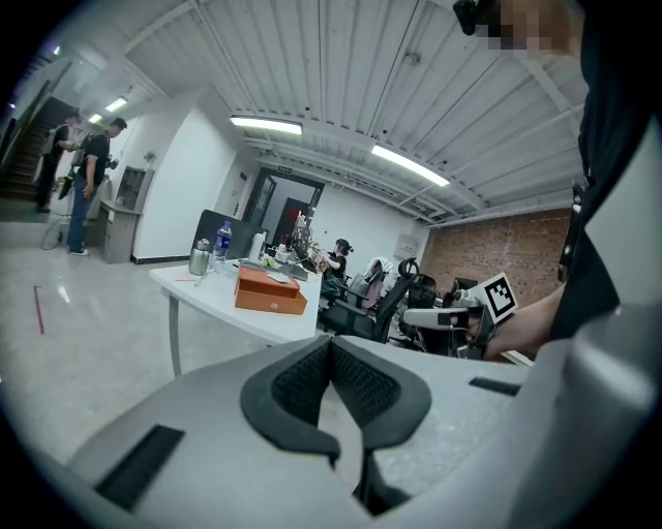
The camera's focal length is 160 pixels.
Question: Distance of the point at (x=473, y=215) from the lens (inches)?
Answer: About 98.7 inches

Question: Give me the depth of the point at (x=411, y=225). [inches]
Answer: About 155.3 inches

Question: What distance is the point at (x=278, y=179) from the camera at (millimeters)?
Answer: About 3979 millimeters

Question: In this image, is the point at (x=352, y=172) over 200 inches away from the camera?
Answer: No

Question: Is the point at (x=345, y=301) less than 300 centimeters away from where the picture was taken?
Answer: Yes

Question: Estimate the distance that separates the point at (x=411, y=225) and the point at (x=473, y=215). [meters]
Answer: About 1.625 meters

